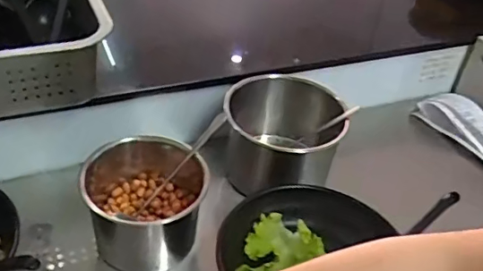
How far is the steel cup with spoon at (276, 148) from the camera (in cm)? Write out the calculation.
Opposite edges: (227, 123), (349, 123)
Real span across the view ~ 15.9 cm
Span in pixels = 349 - 227 = 122 px
Focal length ~ 510 px
Depth = focal length * real span / span in pixels = 510 * 15.9 / 122 = 66.5 cm
